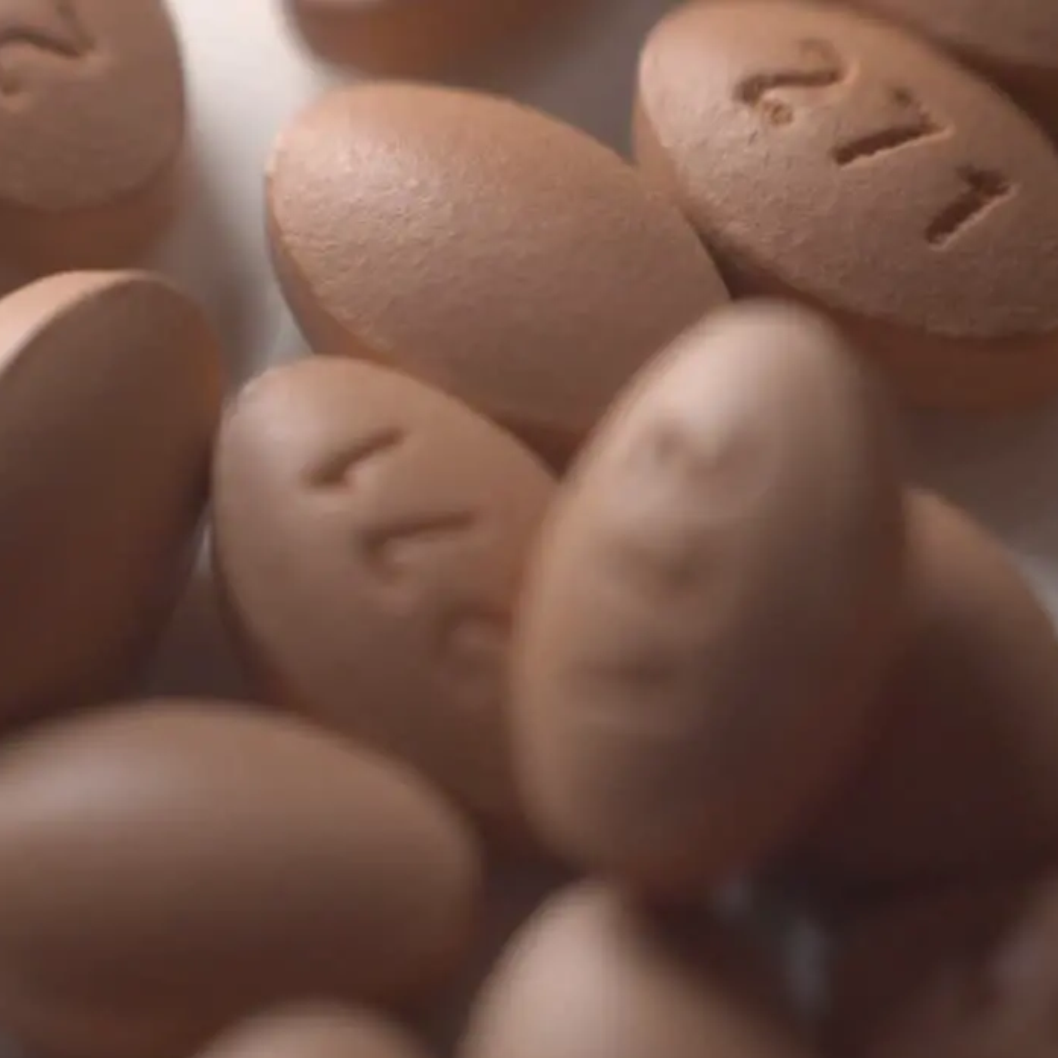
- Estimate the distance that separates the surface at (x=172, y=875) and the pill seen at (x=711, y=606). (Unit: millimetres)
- About 13 mm
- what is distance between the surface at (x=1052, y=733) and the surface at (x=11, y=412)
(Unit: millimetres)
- About 25 mm
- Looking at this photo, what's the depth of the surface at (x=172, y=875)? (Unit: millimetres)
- About 67 mm
